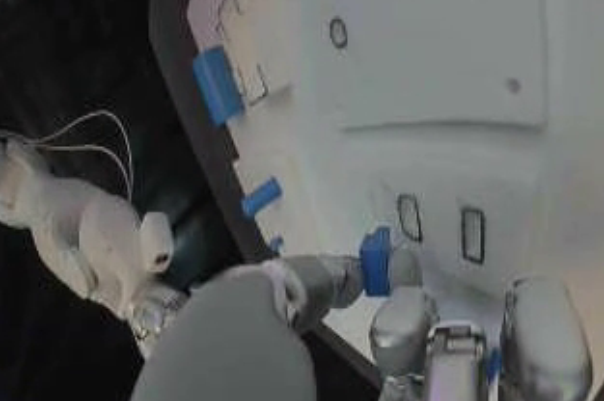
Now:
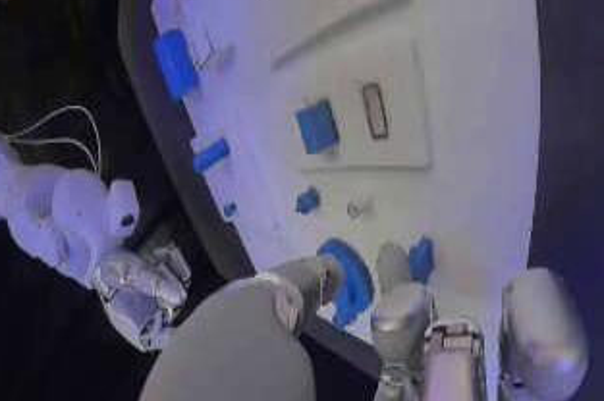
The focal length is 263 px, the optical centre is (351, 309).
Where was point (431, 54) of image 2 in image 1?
[550, 200]
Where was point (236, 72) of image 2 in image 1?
[293, 116]
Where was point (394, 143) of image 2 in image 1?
[487, 271]
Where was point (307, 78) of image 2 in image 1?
[390, 161]
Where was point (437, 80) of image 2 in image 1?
[549, 227]
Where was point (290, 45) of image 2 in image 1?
[372, 119]
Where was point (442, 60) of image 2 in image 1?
[561, 211]
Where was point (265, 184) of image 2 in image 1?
[321, 235]
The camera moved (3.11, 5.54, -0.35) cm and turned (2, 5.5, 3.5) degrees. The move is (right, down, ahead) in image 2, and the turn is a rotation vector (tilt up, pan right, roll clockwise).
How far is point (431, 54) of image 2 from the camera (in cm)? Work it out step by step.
Match in image 1: (550, 200)
Lens distortion: too large to triangulate
Depth ~ 9.3 cm
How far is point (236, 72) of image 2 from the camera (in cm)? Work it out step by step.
Match in image 1: (293, 116)
Lens distortion: too large to triangulate
Depth ~ 17.6 cm
